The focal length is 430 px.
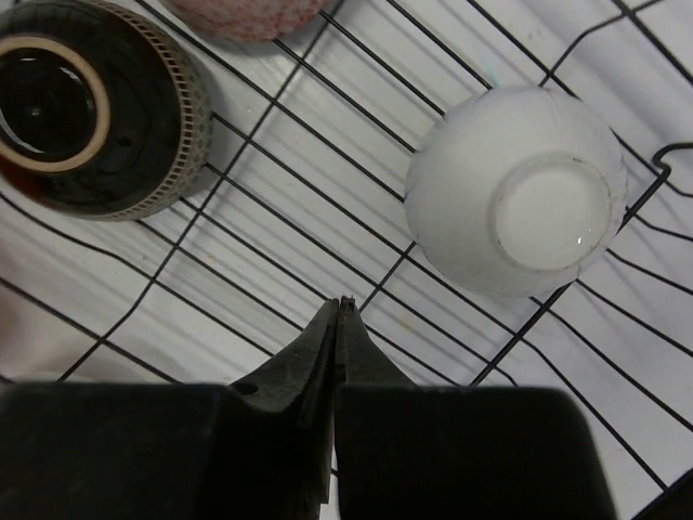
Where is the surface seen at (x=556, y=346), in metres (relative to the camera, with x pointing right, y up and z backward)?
(0.148, -0.065, -0.313)

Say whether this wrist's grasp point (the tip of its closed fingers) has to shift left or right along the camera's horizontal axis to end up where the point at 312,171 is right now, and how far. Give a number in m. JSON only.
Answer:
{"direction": "left", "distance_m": 0.021}

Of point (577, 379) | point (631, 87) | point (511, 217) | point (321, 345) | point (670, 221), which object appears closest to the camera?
point (321, 345)

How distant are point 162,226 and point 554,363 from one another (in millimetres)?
295

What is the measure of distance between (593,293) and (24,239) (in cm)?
38.8

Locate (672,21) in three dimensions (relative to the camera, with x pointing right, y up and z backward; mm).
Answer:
(187, 139, -248)

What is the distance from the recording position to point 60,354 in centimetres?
30.2

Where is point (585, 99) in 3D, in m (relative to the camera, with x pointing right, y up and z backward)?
(0.142, 0.098, -0.261)

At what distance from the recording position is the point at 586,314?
306 millimetres

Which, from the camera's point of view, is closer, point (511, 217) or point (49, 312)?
point (511, 217)

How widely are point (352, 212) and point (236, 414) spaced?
0.795 feet

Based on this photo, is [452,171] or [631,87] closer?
[452,171]

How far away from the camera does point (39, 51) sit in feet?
0.557

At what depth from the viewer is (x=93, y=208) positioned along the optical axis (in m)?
0.208

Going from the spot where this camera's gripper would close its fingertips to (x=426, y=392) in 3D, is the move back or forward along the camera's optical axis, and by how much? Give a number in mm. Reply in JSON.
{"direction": "back", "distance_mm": 115}

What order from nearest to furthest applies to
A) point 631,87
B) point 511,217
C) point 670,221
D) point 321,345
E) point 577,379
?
1. point 321,345
2. point 511,217
3. point 631,87
4. point 670,221
5. point 577,379

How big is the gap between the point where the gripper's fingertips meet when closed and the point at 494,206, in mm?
92

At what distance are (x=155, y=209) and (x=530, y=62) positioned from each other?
0.761 ft

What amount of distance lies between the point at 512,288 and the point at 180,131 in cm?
18.7

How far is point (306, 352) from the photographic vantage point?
0.097 metres

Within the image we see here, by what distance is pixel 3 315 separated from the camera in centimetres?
29.2

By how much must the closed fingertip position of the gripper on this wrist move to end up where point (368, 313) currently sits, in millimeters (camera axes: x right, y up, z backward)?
(15, -21, -148)

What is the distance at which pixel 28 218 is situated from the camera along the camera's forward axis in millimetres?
273

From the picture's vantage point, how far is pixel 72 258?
0.281m

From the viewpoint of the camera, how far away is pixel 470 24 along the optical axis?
0.796 ft

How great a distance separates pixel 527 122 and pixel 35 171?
0.223 meters

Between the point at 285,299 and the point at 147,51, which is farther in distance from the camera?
the point at 285,299
